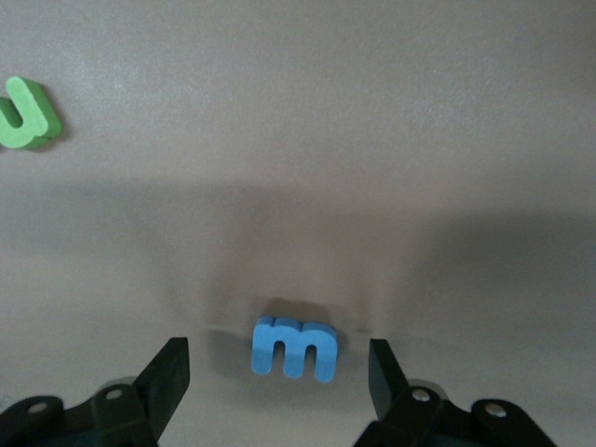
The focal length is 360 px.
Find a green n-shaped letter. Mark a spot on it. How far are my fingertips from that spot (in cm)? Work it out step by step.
Where the fingertips would meet: at (278, 363), depth ~ 16.4 cm
Green n-shaped letter: at (30, 121), depth ~ 14.0 cm
Forward = object depth - fingertip depth = 14.0 - 16.4 = -2.4 cm
Right of the fingertips ~ -9.5 cm
Down from the fingertips ~ -10.4 cm
Distance = sqrt(forward**2 + right**2 + down**2) = sqrt((-2.4)**2 + (-9.5)**2 + (-10.4)**2) = 14.3 cm
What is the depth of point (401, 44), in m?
0.136
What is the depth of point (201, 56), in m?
0.140
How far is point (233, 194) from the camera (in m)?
0.149
